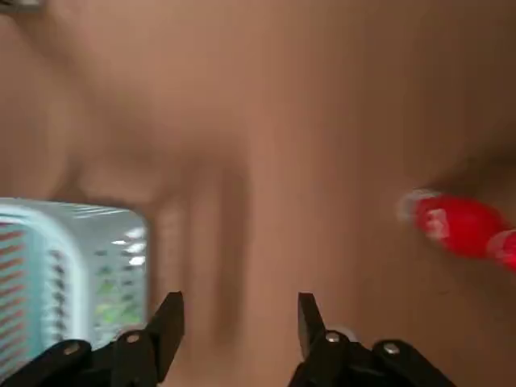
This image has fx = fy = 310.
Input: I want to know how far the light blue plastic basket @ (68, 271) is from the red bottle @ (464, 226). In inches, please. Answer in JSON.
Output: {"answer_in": 13.3}
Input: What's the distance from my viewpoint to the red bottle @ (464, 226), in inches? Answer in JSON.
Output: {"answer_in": 10.7}
